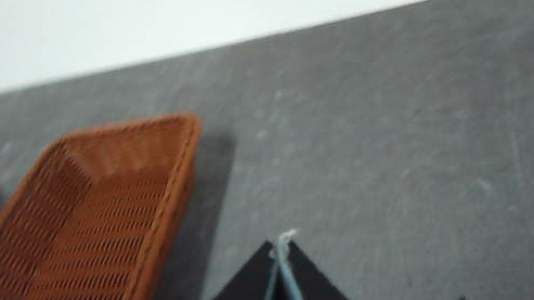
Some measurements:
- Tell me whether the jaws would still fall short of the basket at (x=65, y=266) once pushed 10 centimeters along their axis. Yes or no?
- yes
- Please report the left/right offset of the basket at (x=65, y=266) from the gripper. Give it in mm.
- 216 millimeters left
